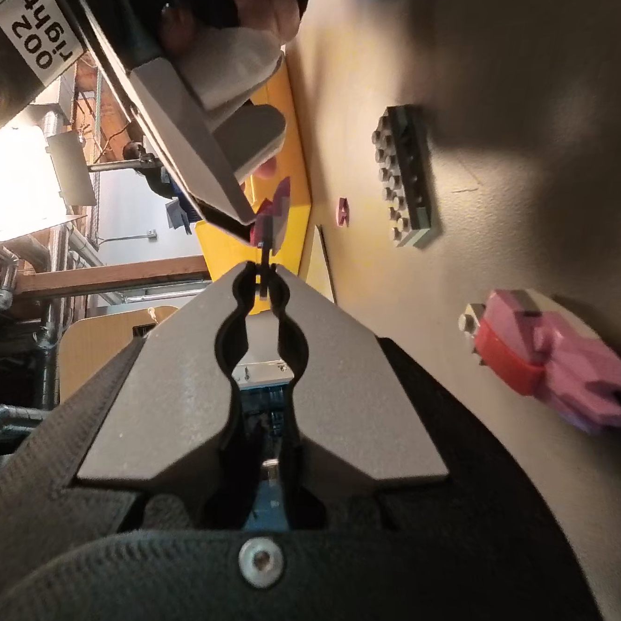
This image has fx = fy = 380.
How far away does point (119, 347) sit from the point where this was shot?
[A] 376 mm
[B] 538 mm
[C] 262 mm
B
In this picture, how far from the camera is point (186, 77)?
[A] 136 mm
[B] 208 mm
A
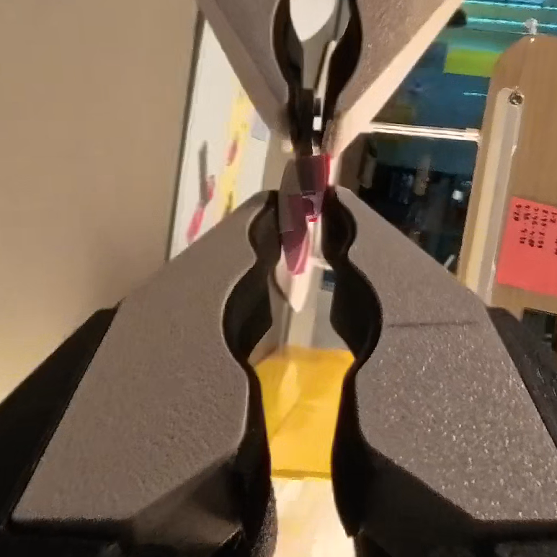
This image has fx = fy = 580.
How far away does point (20, 486) sit from the point where this was shot?
[A] 298 mm
[B] 71 mm
[C] 146 mm
B
In this picture, how far from the camera is point (370, 223)?
[A] 117 mm
[B] 240 mm
[C] 57 mm
A
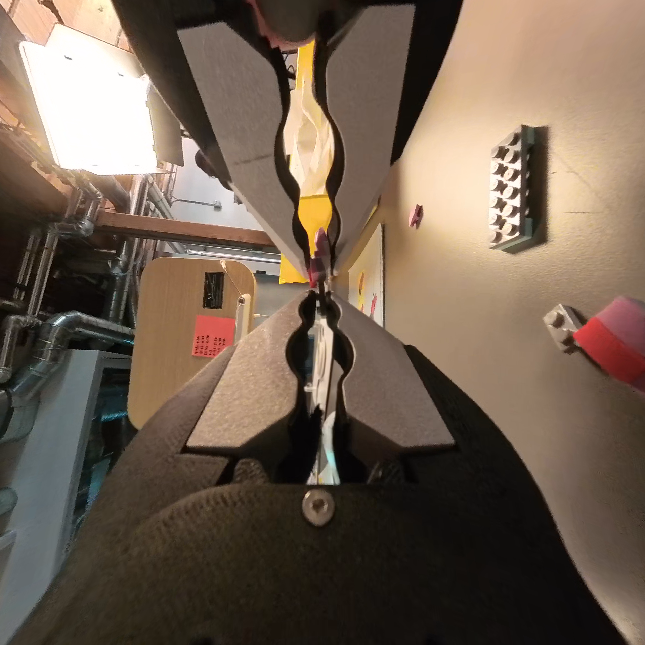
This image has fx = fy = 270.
How far away does point (82, 304) sit from the point where this was shot?
[A] 1788 mm
[B] 3092 mm
B
In this picture, how far from the camera is point (123, 43)?
[A] 2213 mm
[B] 3412 mm
B
